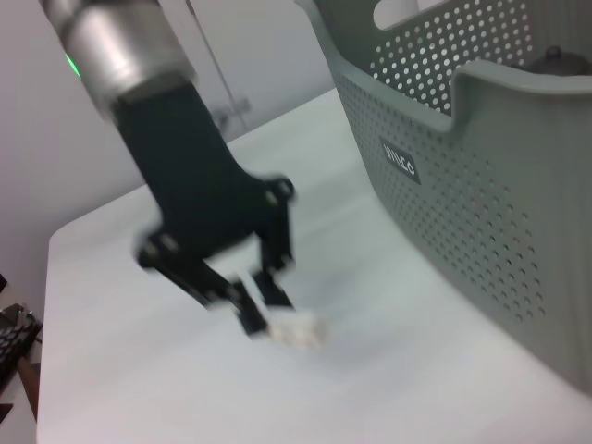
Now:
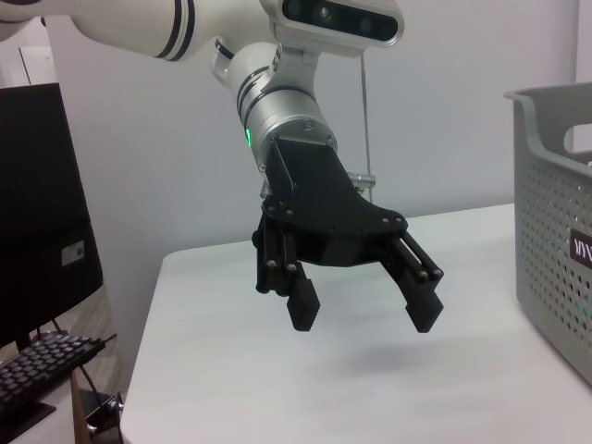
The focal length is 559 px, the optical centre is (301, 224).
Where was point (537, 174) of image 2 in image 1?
[342, 81]
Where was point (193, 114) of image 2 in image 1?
[15, 86]
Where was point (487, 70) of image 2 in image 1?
out of view
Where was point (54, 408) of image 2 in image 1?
[11, 405]
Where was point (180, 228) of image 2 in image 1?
[56, 203]
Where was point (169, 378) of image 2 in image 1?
[73, 378]
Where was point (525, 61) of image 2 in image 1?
out of view
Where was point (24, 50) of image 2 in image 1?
out of view
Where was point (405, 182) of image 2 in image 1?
[264, 82]
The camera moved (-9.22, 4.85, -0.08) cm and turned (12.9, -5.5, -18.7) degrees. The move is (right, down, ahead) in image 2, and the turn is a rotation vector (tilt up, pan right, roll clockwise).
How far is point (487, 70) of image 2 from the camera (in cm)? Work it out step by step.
Same point in image 1: out of view, so can't triangulate
Estimated depth ≈ 81.2 cm
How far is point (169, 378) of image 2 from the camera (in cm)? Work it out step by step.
Same point in image 1: (73, 378)
Lens distortion: small
Without the rotation = (73, 378) rotated by (-12.9, 5.5, 18.7) degrees = (60, 434)
Shift in x = 60 − 169 = -109 px
Pixels from centre = 60 − 301 = -241 px
Depth = (focal length × move right − pixels from centre × move ahead) ÷ shift = (559 × (-9.22) − (-241) × (-0.08)) ÷ (-109) = (-5153.98 − 19.28) ÷ (-109) = -5173.26 ÷ (-109) = 47.5 cm
